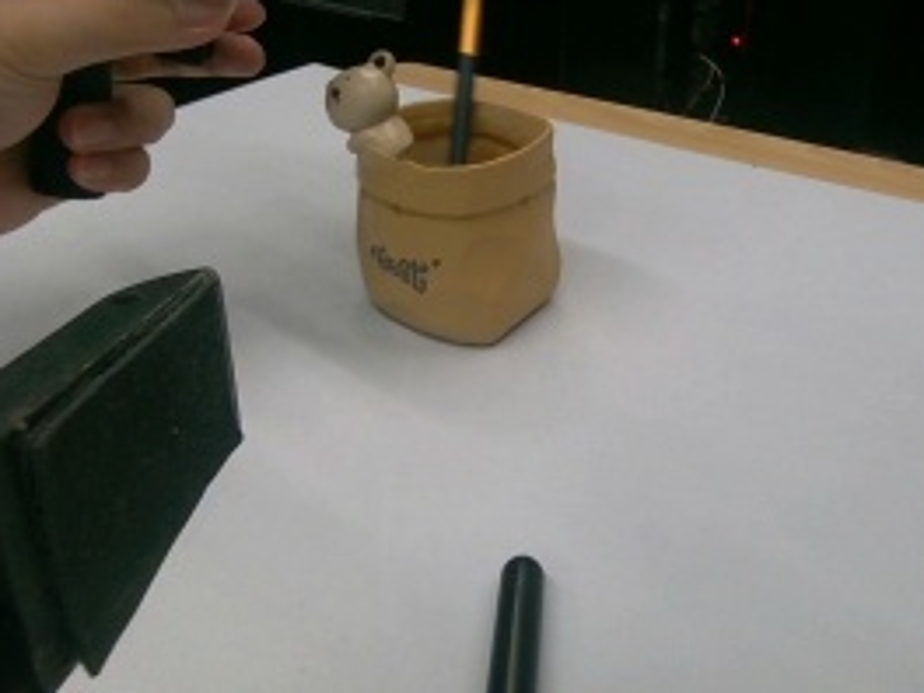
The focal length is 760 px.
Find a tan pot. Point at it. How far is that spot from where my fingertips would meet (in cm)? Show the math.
Where the fingertips would meet: at (600, 320), depth ≈ 11.2 cm
Tan pot: at (456, 236), depth ≈ 27.3 cm
Forward = object depth - fingertip depth = 27.3 - 11.2 = 16.1 cm
Right of the fingertips ≈ -3.9 cm
Down from the fingertips ≈ -2.1 cm
Straight-line distance = √(forward² + right² + down²) = √(16.1² + (-3.9)² + (-2.1)²) = 16.7 cm
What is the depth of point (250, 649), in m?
0.194
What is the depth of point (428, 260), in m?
0.280
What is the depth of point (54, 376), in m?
0.063
